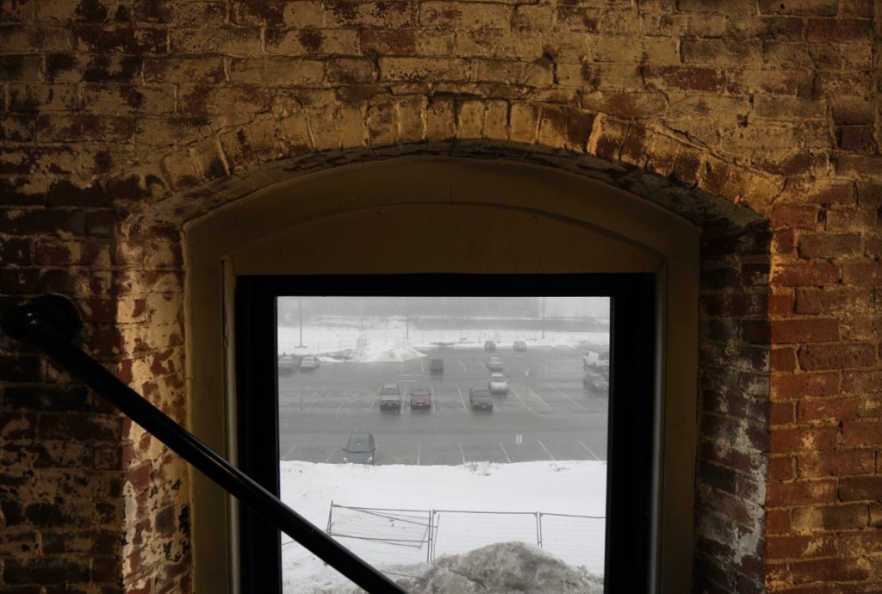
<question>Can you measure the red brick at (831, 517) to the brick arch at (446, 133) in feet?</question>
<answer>around 4.6 feet</answer>
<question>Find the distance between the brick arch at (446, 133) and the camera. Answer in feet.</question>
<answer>around 4.8 feet</answer>
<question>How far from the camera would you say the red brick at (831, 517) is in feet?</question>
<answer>around 5.1 feet</answer>
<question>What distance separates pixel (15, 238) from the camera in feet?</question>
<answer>around 4.8 feet</answer>
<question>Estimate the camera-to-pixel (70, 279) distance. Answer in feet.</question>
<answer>around 4.8 feet</answer>
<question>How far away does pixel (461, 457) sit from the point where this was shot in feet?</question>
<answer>around 6.3 feet</answer>
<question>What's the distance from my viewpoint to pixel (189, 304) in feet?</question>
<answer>around 5.6 feet</answer>
